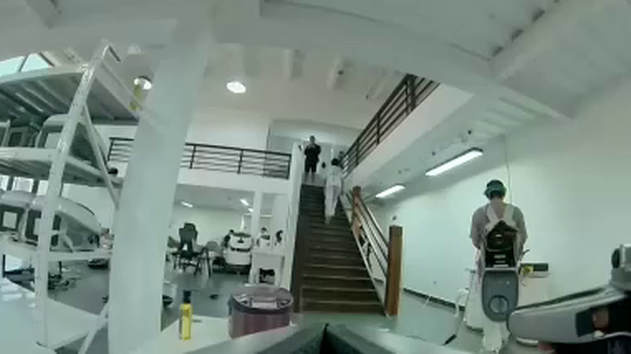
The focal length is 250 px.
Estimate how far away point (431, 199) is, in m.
4.72
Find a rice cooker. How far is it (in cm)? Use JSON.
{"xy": [260, 313], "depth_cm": 81.1}
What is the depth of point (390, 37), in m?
1.65
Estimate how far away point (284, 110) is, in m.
7.79
